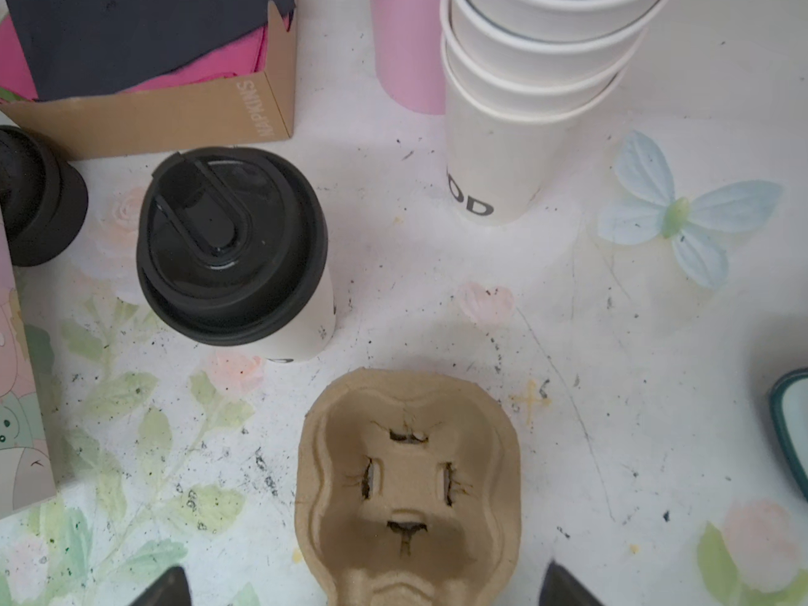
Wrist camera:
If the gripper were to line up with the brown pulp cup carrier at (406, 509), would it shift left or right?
Right.
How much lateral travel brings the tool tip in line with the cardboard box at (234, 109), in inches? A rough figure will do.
4 inches left.
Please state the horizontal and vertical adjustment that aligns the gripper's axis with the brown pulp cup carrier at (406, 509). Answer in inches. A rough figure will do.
1 inch right, 4 inches down.
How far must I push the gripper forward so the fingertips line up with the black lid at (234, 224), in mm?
115 millimetres.
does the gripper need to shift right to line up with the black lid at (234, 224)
No.
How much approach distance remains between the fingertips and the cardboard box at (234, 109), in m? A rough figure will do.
0.28 metres.
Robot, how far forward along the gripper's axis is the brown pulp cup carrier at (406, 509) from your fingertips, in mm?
107 millimetres.
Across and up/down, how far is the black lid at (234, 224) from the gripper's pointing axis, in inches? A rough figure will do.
It's 2 inches left and 2 inches up in the gripper's frame.
